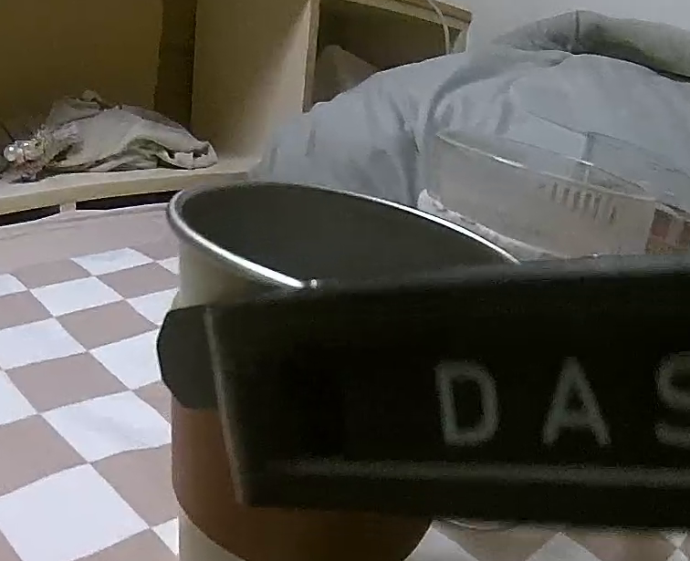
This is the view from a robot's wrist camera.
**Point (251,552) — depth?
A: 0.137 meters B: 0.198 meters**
A

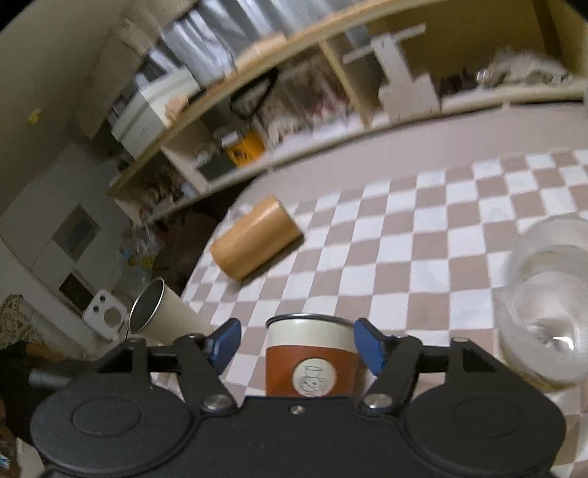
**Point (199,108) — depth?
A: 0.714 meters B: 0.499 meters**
A

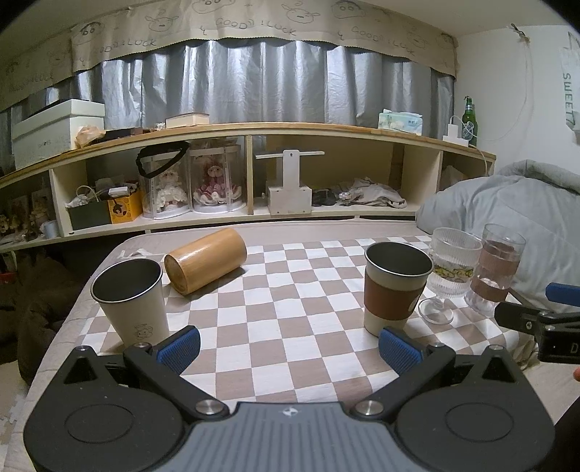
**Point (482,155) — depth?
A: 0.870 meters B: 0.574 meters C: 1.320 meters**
A

